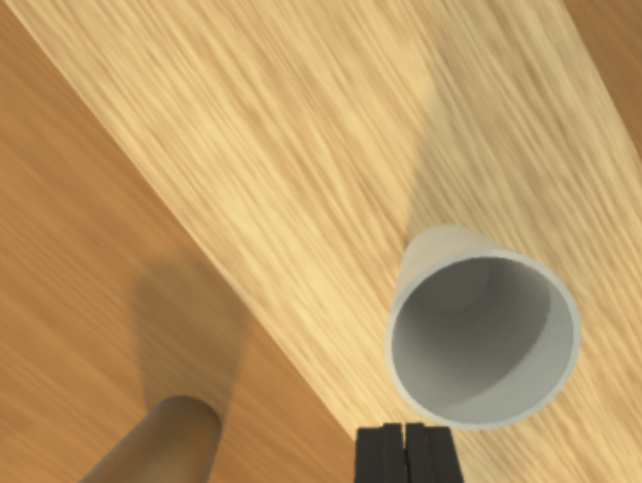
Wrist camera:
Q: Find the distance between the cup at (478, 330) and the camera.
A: 28.7 cm
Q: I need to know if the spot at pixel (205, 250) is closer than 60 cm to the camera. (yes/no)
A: yes
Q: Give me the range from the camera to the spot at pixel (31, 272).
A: 34.4 cm
